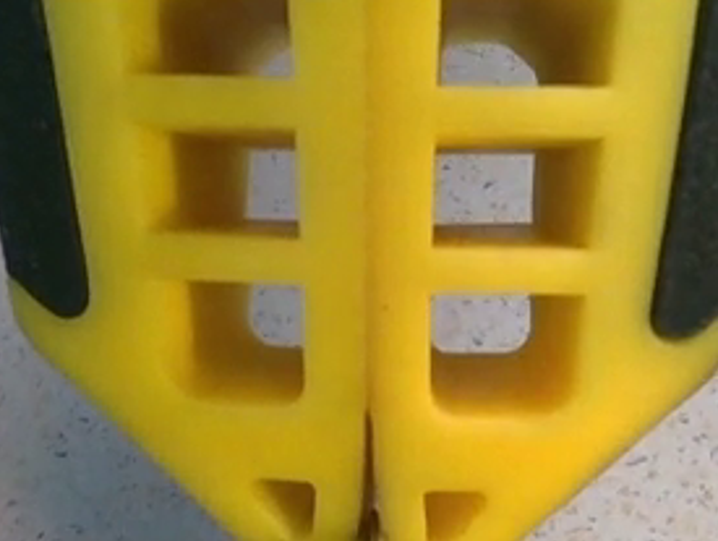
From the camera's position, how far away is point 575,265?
68 mm

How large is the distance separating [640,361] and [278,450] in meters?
0.027

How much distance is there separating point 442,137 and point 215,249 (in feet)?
0.057

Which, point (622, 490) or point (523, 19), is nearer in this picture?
point (523, 19)

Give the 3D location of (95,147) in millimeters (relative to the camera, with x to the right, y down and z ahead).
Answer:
(-17, -8, 67)

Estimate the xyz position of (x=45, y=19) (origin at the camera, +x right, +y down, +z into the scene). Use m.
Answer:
(-0.020, -0.016, 0.064)

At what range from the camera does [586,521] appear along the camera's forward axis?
0.982 ft

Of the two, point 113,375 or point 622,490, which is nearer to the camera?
point 113,375

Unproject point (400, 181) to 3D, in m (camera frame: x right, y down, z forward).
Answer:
(0.003, -0.006, 0.066)

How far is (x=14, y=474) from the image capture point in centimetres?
38.8

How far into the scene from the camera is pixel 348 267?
2.69 inches

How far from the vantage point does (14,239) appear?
0.070 meters

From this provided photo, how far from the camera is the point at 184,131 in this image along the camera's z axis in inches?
2.65

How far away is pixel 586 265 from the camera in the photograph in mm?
68

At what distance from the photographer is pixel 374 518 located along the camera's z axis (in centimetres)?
7.8

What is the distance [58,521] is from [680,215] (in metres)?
0.340

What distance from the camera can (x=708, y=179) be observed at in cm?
6.5

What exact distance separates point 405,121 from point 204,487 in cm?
3.2

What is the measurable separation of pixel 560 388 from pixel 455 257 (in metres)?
0.013

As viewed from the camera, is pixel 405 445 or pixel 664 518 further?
pixel 664 518

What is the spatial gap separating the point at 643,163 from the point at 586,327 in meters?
0.012
